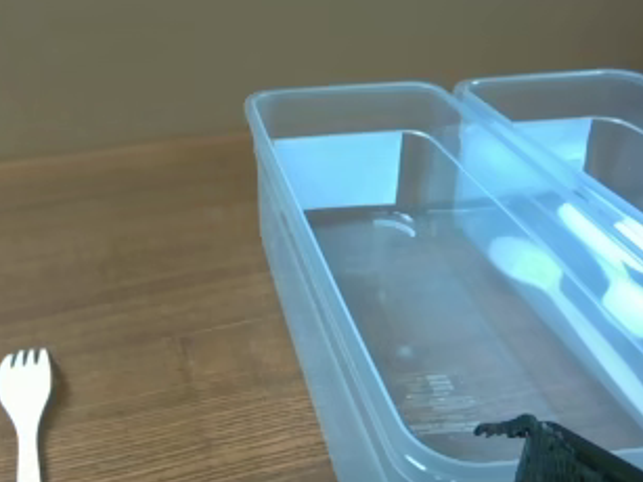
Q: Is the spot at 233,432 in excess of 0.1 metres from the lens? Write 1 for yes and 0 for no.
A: 1
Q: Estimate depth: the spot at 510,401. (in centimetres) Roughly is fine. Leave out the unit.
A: 36
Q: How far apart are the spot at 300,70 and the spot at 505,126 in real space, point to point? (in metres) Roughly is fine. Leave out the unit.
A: 0.28
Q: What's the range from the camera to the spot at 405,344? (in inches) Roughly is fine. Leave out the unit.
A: 15
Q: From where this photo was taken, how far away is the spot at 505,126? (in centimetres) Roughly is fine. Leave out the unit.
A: 41
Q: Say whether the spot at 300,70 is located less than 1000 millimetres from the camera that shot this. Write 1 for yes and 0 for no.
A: 1
